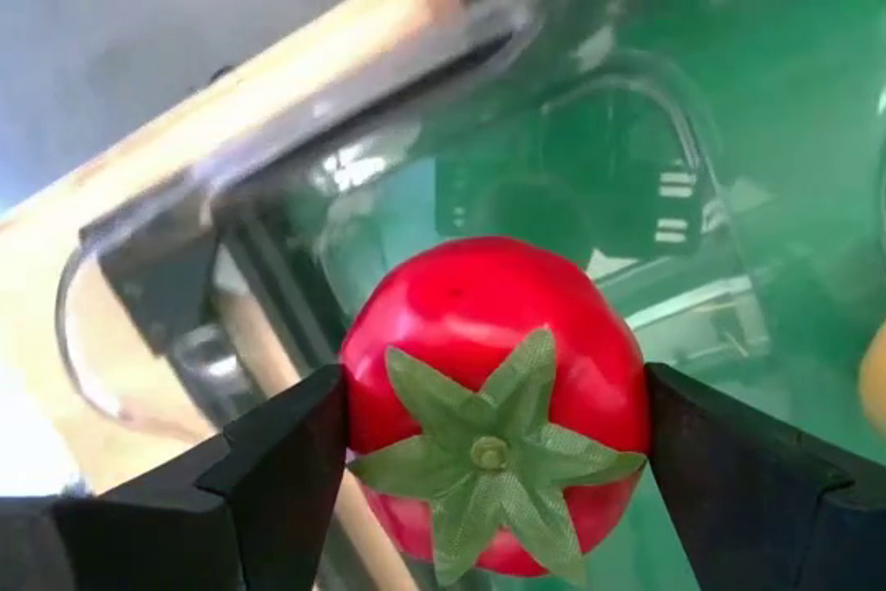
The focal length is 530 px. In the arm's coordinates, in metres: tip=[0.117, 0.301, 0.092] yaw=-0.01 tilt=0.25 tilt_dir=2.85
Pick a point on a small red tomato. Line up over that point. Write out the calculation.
Small red tomato: at (491, 394)
Going straight down, the gripper lands at: (499, 393)
Error right in the picture: about 0.003 m
Error up in the picture: about 0.012 m
Picture right, in the arm's axes = (cos(yaw), sin(yaw)) = (cos(-0.01), sin(-0.01)) = (1.000, -0.010)
Picture up, in the arm's axes = (-sin(yaw), cos(yaw)) = (0.010, 1.000)
Move = error right * picture right + error up * picture up = 0.003 * (1.000, -0.010) + 0.012 * (0.010, 1.000) = (0.003, 0.012) m
Goal = tip + move = (0.117, 0.301) + (0.003, 0.012) = (0.120, 0.313) m
Length of the move = sqrt(0.003^2 + 0.012^2) = 0.012 m
Lined up to begin with (within 0.02 m)? 0.012 < 0.02, so yes
